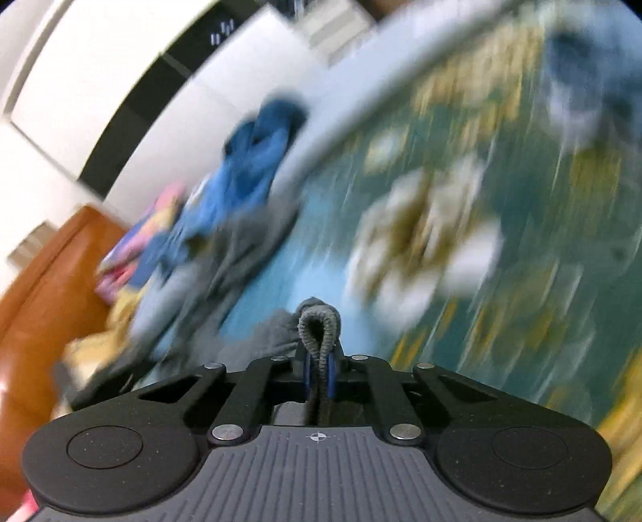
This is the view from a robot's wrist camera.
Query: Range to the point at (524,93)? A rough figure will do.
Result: 23 centimetres
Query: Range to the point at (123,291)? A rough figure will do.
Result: 94 centimetres
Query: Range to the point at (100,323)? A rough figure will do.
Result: 107 centimetres
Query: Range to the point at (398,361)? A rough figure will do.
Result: 19 centimetres
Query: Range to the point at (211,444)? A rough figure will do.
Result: 5 centimetres
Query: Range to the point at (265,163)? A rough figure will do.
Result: 53 centimetres
